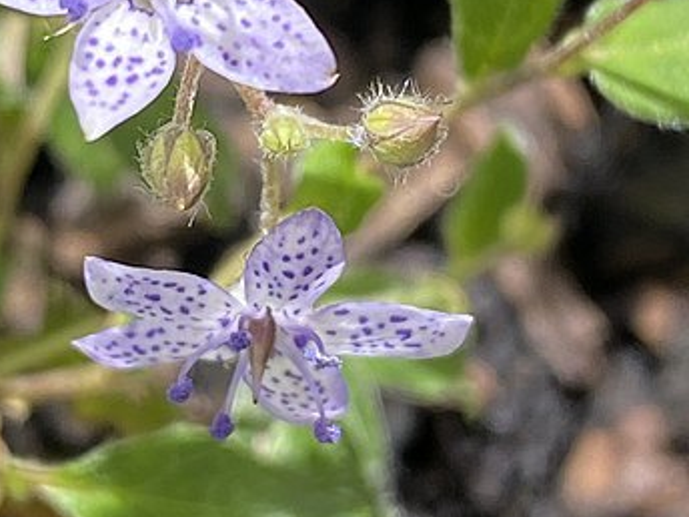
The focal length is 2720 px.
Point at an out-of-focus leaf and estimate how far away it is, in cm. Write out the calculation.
Position in the image: (199, 499)
Endpoints: (39, 487), (371, 515)
Size in the image = sqrt((371 - 39)**2 + (515 - 487)**2) = 333 px
Physical size ~ 1.3 cm
Depth = focal length * physical size / size in the image = 2720 * 1.3 / 333 = 10.6 cm
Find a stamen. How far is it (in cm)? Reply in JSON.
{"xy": [229, 401], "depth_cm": 9.3}
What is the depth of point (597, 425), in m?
0.132
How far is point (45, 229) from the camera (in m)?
0.139
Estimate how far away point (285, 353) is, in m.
0.092
